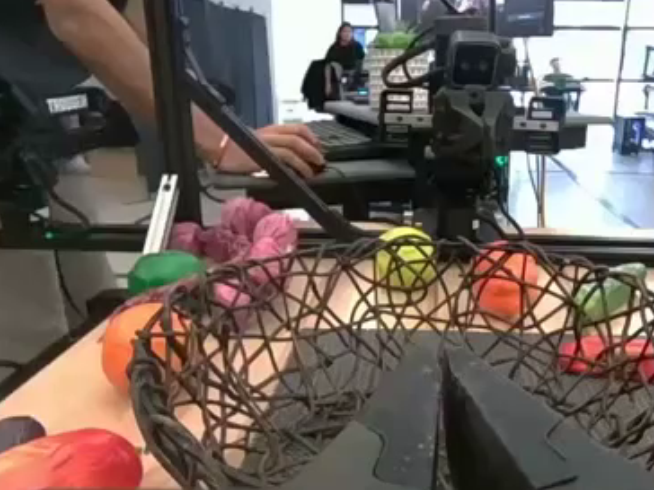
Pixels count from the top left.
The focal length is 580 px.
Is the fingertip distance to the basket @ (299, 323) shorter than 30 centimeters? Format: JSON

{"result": false}

